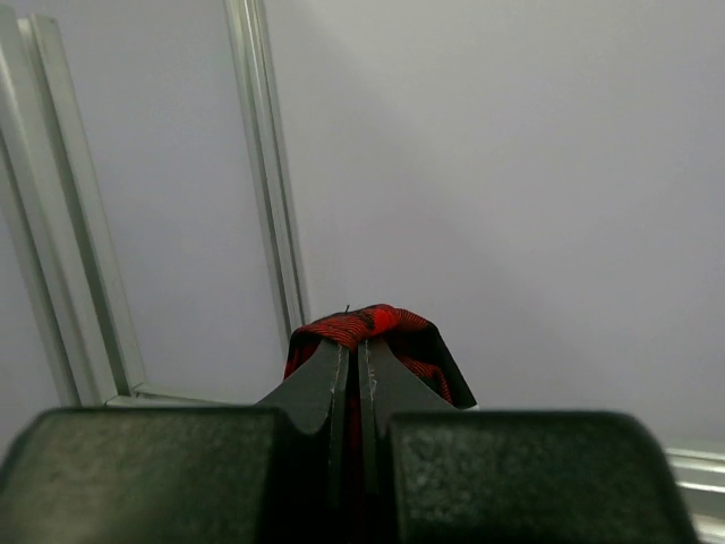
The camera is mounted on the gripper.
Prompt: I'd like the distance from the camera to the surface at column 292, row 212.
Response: Somewhere near 55cm.

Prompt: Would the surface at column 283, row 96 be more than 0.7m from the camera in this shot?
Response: no

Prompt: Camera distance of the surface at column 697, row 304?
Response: 39cm.

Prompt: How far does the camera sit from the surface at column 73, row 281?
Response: The depth is 26cm.

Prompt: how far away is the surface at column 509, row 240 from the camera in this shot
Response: Roughly 45cm.

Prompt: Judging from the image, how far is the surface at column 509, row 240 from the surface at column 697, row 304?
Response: Best guess: 17cm.

